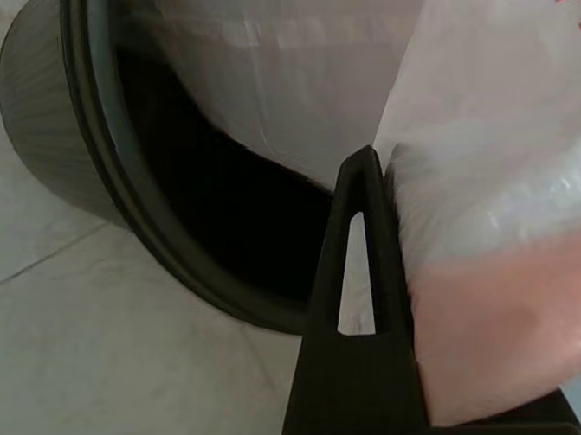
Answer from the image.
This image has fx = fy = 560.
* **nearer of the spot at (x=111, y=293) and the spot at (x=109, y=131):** the spot at (x=109, y=131)
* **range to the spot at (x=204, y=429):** 0.52 m
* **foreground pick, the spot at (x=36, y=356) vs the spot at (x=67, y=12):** the spot at (x=67, y=12)
